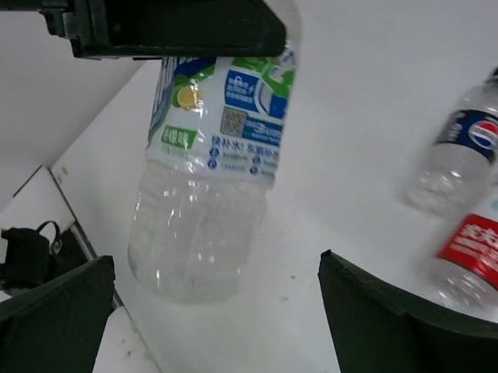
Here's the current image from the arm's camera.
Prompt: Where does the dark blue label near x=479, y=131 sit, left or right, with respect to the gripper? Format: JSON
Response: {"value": "right"}

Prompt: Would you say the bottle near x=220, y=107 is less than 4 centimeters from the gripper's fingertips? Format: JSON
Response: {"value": false}

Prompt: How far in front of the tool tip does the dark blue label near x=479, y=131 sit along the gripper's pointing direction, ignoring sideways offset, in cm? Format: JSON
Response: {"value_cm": 18.6}

